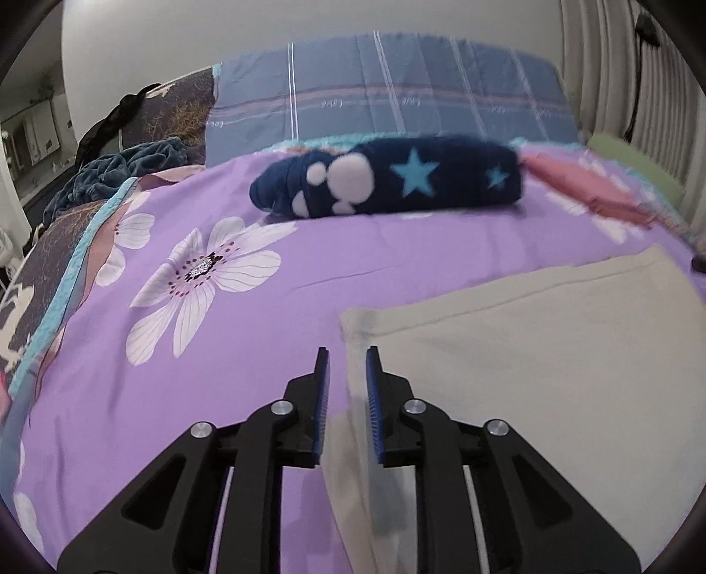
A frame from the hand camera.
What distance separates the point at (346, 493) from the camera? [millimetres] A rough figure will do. 104 millimeters
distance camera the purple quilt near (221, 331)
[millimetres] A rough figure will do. 200 millimeters
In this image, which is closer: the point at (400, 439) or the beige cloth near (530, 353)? The point at (400, 439)
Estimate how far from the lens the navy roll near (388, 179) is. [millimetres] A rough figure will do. 297 millimeters
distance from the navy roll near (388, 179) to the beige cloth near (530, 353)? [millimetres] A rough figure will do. 238 millimeters
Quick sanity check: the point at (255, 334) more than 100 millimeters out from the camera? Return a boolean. True
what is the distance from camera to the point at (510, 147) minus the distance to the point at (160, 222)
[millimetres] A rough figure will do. -134 millimeters
